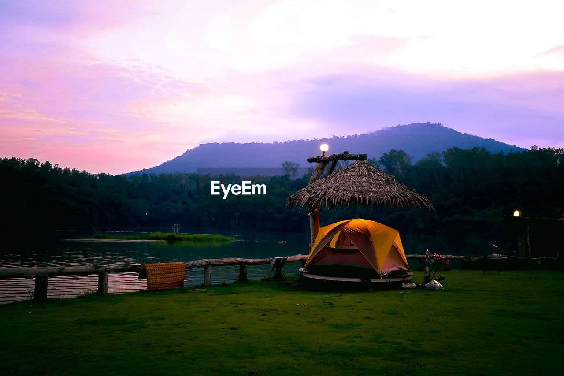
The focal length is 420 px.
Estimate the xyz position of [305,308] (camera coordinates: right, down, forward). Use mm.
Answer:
(549, 2863, 10008)

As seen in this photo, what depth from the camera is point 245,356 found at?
611 cm

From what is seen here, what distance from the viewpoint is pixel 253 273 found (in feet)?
82.4

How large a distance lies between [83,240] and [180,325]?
52404mm

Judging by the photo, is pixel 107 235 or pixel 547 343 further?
pixel 107 235

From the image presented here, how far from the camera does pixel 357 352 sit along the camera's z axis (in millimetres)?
6297

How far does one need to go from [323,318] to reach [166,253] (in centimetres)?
3221

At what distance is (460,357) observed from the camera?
6.05m

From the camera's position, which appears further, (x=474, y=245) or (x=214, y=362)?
(x=474, y=245)

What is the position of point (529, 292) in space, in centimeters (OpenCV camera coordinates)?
(699, 295, 1192)

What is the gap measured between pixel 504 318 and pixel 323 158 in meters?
9.21

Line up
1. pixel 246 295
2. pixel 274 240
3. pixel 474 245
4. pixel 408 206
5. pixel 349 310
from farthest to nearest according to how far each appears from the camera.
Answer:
pixel 274 240 > pixel 474 245 > pixel 408 206 > pixel 246 295 > pixel 349 310

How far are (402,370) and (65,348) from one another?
4921 millimetres

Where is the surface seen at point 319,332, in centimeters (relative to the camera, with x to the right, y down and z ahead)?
(67, 260, 760)

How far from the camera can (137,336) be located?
7301 mm

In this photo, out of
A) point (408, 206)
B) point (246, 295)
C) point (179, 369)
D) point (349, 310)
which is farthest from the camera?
point (408, 206)

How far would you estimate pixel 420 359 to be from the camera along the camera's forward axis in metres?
5.95

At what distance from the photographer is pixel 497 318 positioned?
8625 mm

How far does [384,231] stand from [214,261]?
226 inches

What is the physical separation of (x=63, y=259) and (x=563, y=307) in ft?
105

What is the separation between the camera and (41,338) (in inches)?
273

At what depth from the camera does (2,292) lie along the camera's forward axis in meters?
15.0

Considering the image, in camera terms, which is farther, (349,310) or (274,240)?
(274,240)
